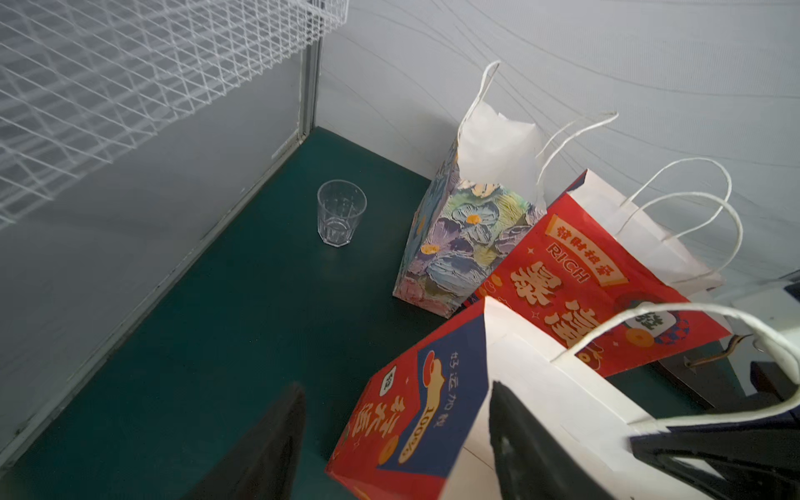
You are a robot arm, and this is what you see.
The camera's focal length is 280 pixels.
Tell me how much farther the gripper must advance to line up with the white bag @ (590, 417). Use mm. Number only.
62
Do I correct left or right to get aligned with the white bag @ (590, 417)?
right
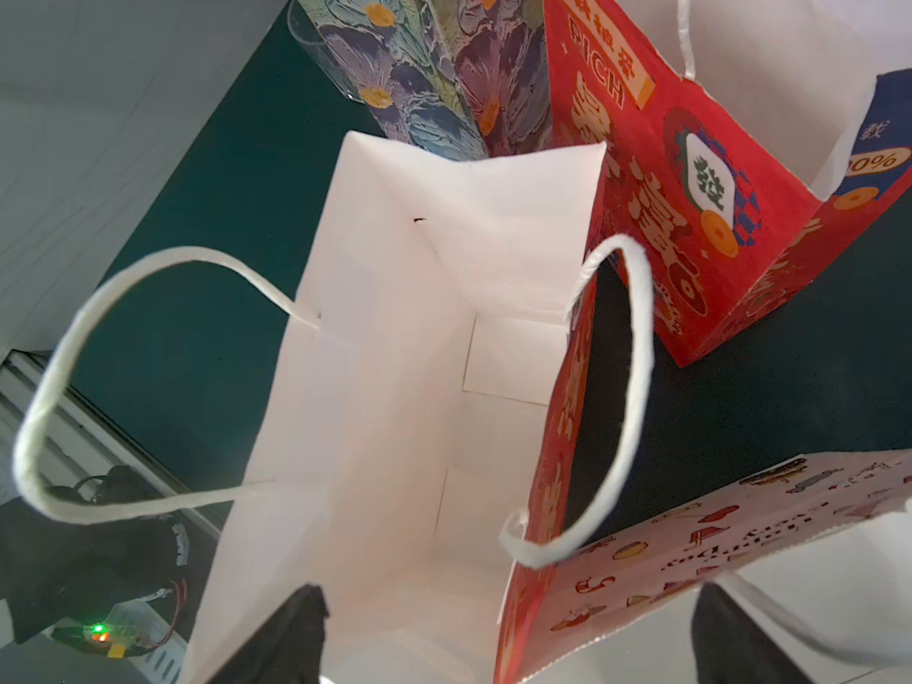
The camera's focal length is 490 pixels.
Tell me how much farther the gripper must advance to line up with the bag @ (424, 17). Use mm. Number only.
258
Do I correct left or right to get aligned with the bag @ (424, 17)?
left
